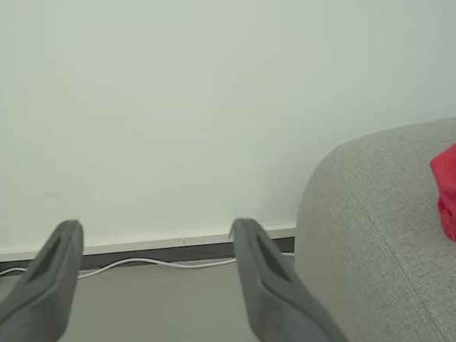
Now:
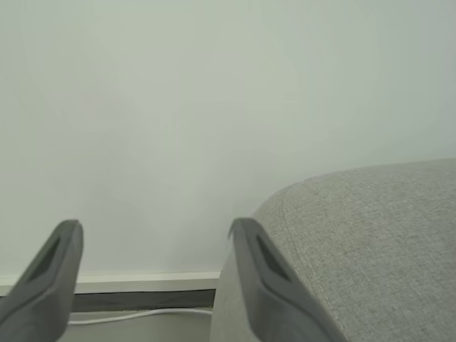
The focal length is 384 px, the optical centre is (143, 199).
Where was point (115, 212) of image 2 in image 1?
[217, 181]
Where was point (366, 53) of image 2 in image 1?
[387, 54]
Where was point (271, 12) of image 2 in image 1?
[318, 36]
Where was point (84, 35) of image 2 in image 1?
[196, 65]
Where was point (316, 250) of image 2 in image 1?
[349, 168]
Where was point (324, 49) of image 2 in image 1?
[357, 54]
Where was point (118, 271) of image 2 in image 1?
[219, 226]
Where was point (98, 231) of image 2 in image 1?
[205, 196]
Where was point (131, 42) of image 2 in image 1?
[226, 65]
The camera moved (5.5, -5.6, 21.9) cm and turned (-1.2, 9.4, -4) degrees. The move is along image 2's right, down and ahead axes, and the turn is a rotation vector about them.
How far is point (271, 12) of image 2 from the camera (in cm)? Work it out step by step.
In image 1: (318, 36)
Lens distortion: small
Corrected for the turn = (318, 36) rotated by (1.2, -9.4, 4) degrees = (258, 46)
Shift in y = 46 - 12 = 34 px
Pixels from centre = 46 - 199 = -153 px
Depth = (focal length × move down - pixels from centre × move ahead) / shift = (384 × (-5.6) - (-153) × 21.9) / 34 = (-2150.4 - (-3350.7)) / 34 = 1200.3 / 34 = 35.3 cm
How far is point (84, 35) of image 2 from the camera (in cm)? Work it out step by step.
In image 1: (196, 65)
Lens distortion: small
Corrected for the turn = (196, 65) rotated by (1.2, -9.4, 4) degrees = (142, 59)
Shift in x = 142 - 84 = 58 px
Pixels from centre = 142 - 143 = -1 px
Depth = (focal length × move right - pixels from centre × move ahead) / shift = (384 × 5.5 - (-1) × 21.9) / 58 = (2112 - (-21.9)) / 58 = 2133.9 / 58 = 36.8 cm
